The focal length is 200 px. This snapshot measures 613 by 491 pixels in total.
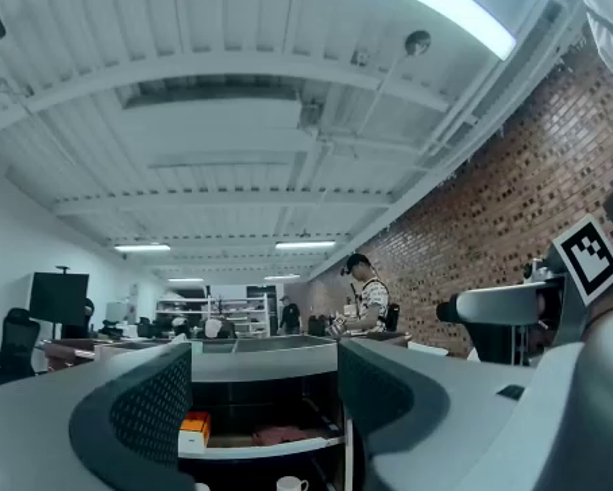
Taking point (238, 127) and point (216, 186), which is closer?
point (238, 127)

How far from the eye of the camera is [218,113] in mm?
1270

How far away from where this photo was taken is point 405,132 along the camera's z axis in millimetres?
2156

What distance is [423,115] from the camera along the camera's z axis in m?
1.90

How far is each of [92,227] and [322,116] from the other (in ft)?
15.40

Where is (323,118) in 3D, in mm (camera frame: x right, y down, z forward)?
(206, -1286, 1878)

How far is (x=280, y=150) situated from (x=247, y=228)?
261.6cm

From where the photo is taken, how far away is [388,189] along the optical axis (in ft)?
11.26

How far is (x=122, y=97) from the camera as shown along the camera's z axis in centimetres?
106.0

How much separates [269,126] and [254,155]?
0.41m

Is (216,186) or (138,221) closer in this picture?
(216,186)

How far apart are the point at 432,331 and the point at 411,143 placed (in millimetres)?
2476

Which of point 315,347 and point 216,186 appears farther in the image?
point 216,186

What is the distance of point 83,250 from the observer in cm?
256.3

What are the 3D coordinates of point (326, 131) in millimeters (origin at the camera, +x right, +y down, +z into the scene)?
(216, -1098, 1831)

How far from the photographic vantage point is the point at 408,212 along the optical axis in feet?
10.76

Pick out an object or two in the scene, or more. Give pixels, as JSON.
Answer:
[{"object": "orange box", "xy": [195, 429]}, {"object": "mug", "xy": [290, 490]}]

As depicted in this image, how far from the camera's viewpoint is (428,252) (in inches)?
111.58
